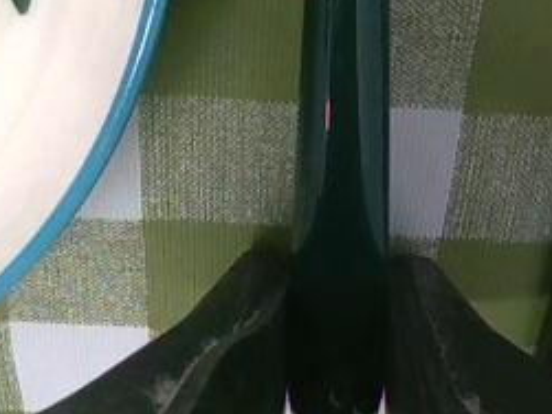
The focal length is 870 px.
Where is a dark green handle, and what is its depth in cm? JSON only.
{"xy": [344, 102], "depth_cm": 11.4}
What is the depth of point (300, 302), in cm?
12.9
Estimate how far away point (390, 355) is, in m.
0.13
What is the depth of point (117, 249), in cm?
14.7
